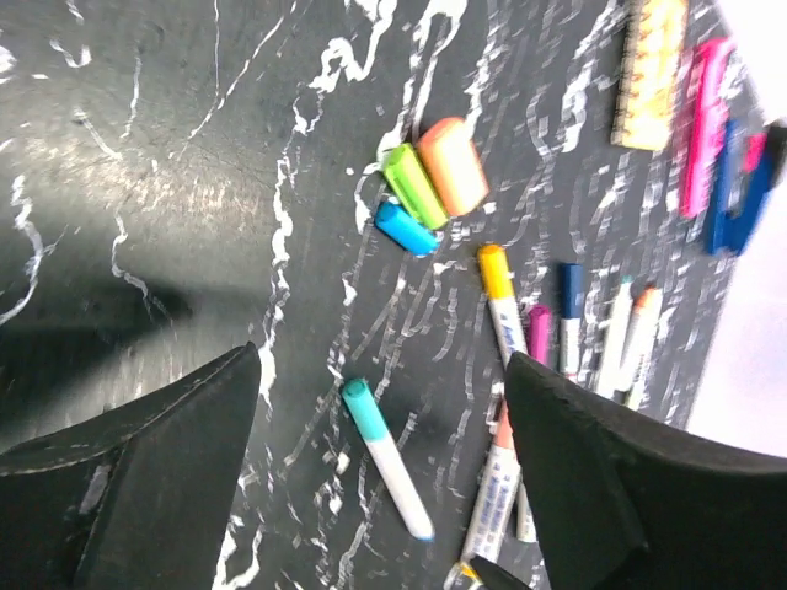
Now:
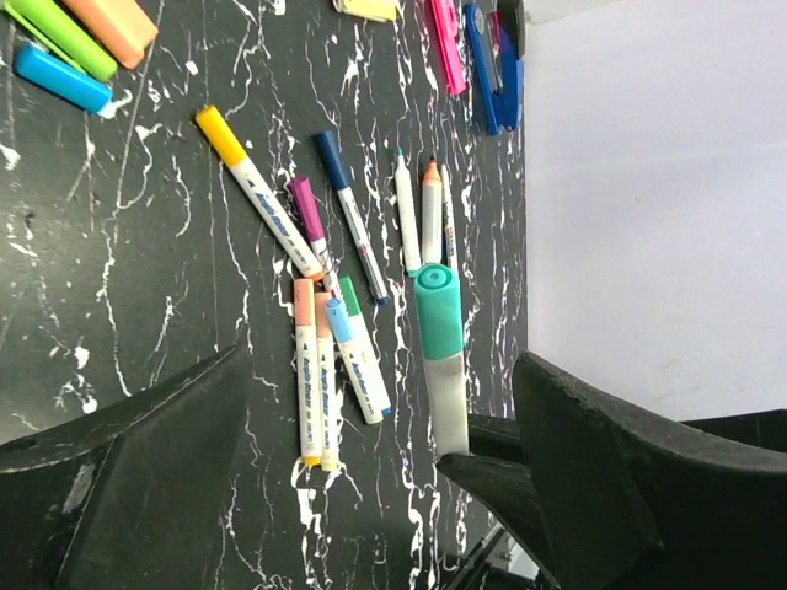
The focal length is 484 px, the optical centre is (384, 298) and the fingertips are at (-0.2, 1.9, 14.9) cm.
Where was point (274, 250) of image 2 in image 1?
[498, 373]
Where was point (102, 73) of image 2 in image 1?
[434, 223]
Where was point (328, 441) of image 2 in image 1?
[487, 555]
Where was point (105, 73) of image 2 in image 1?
[436, 223]
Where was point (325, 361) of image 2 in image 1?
[507, 482]
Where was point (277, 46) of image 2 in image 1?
[557, 181]
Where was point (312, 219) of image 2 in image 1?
[539, 347]
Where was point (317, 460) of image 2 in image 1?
[471, 571]
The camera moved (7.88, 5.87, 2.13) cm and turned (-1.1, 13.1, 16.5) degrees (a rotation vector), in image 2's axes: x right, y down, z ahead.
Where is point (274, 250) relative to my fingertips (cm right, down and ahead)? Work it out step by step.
Match in image 1: (498, 373)
Lens distortion: small
Without the rotation = (498, 373) rotated by (1.1, -13.1, -16.5) degrees = (401, 343)
Parallax in x = 401 − 274 = 127 px
Pixels from centre = 401 − 384 = 17 px
Depth = (focal length × move right − pixels from centre × move ahead) / parallax = (484 × 7.88 − 17 × 2.13) / 127 = (3813.92 − 36.21) / 127 = 3777.71 / 127 = 29.7 cm
Right of the camera = (x − centre x) × depth / focal length = (274 − 384) × 29.7 / 484 = -6.8 cm
Down from the camera = (y − centre y) × depth / focal length = (250 − 298) × 29.7 / 484 = -2.9 cm
Offset = (right, down, depth) − fingertips = (-6.8, -2.9, 29.7) − (-0.2, 1.9, 14.9) = (-6.6, -4.8, 14.8) cm
Between the fingers? no
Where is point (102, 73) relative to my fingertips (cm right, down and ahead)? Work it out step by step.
Match in image 1: (434, 223)
Lens distortion: small
Without the rotation = (434, 223) rotated by (1.1, -13.1, -16.5) degrees = (299, 218)
Parallax in x = 299 − 102 = 197 px
Pixels from centre = 299 − 384 = -85 px
Depth = (focal length × move right − pixels from centre × move ahead) / parallax = (484 × 7.88 − (-85) × 2.13) / 197 = (3813.92 − (-181.05)) / 197 = 3994.97 / 197 = 20.3 cm
Right of the camera ≈ -12.0 cm
Down from the camera ≈ -9.6 cm
Offset = (right, down, depth) − fingertips = (-12.0, -9.6, 20.3) − (-0.2, 1.9, 14.9) = (-11.8, -11.5, 5.4) cm
Between the fingers? no
